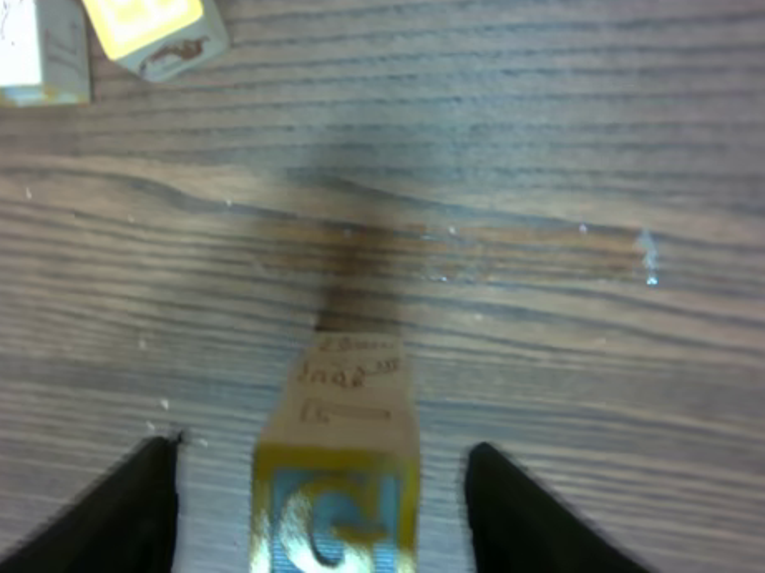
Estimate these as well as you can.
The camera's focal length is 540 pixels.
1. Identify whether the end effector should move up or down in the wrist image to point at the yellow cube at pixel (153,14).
up
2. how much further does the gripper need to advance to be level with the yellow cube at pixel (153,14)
3.6 inches
